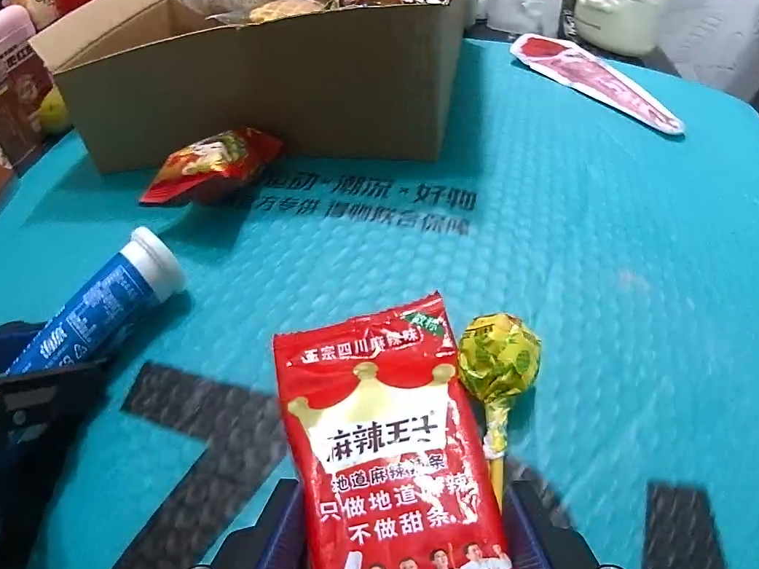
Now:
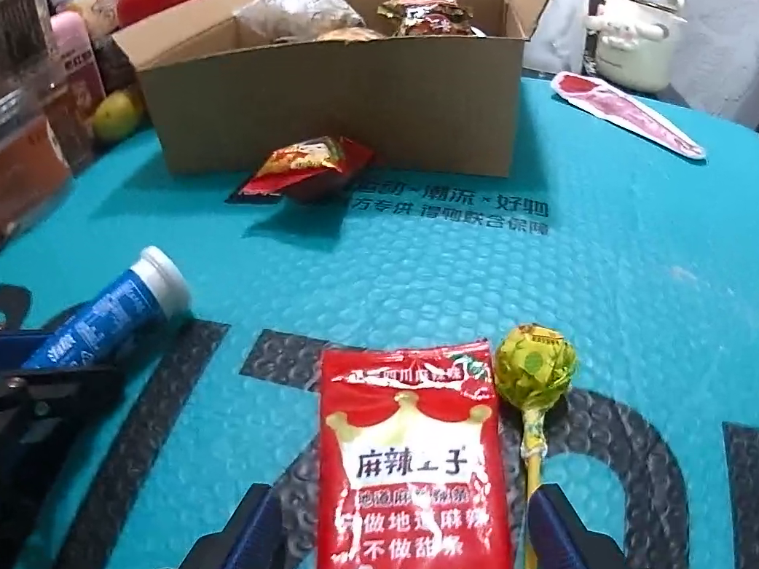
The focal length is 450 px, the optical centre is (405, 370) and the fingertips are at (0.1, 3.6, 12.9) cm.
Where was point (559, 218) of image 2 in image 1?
[487, 212]
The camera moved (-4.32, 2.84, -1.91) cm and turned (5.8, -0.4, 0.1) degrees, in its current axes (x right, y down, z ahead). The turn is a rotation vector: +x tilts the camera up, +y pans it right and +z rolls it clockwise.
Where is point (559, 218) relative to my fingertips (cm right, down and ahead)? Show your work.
In image 1: (487, 212)
Lens distortion: too large to triangulate
Depth by eye: about 21.6 cm
Right of the camera: about 8.1 cm
Down from the camera: about -8.0 cm
From the fingertips = (right, down, depth) - fingertips = (8.1, -8.0, 21.6) - (0.1, 3.6, 12.9) = (8.0, -11.6, 8.7) cm
Would closing now pinch that exact spot? no
